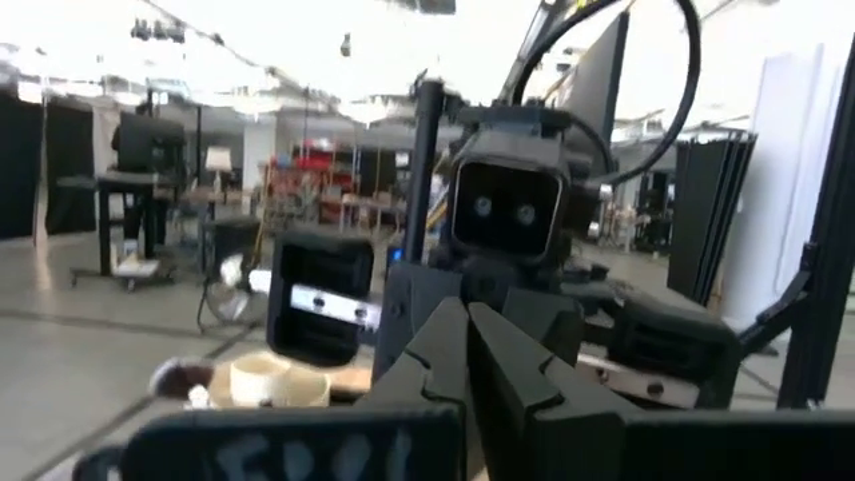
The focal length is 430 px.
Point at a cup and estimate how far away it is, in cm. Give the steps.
Pixel: (259, 369)
Edge pixels: (230, 379), (289, 379)
Apparent size = 289 - 230 = 59 px
Real size ≈ 6.1 cm
Distance from the camera = focal length · real size / apparent size = 430 · 6.1 / 59 = 44.5 cm
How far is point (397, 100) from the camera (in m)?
4.964
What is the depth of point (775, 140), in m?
3.347
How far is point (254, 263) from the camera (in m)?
3.158
